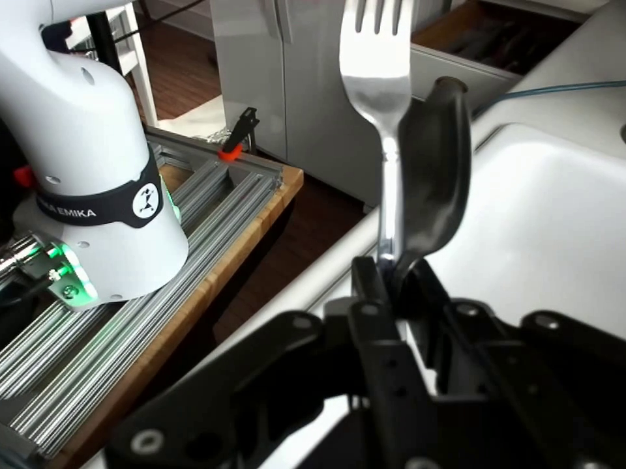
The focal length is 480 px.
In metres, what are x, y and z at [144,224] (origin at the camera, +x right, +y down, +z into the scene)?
(-0.178, -0.011, 0.503)

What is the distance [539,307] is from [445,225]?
637 millimetres

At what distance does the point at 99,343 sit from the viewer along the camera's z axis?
508 mm

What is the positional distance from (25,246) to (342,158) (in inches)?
59.29

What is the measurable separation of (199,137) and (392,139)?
226.3 cm

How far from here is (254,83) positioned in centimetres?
200.3

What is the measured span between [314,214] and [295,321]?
6.189 ft

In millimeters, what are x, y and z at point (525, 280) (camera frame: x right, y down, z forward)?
(324, 70, 738)

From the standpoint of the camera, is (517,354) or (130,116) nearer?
(517,354)

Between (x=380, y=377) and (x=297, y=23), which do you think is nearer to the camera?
(x=380, y=377)

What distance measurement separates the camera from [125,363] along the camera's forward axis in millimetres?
511

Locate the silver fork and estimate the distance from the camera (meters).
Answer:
(376, 90), 0.173 meters

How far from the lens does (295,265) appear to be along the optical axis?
1806 millimetres

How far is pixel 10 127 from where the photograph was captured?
1.357ft

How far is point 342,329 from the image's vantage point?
0.13 meters

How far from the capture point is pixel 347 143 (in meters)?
1.86

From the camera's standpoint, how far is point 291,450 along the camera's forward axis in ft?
0.38

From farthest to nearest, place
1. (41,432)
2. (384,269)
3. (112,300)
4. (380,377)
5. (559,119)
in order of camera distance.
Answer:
(559,119)
(112,300)
(41,432)
(384,269)
(380,377)
